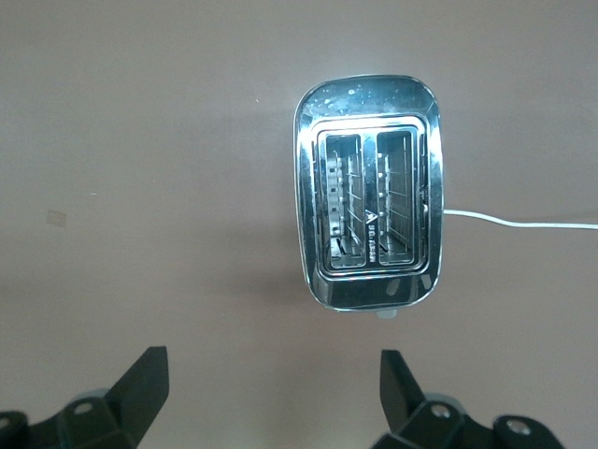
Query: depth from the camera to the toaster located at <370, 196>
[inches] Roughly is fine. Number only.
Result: 15
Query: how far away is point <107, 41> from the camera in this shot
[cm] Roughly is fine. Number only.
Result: 52
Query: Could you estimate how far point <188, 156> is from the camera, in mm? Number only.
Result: 551
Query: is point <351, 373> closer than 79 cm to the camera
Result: yep
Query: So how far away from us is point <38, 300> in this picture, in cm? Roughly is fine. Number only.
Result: 59
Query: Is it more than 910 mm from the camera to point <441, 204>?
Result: nope
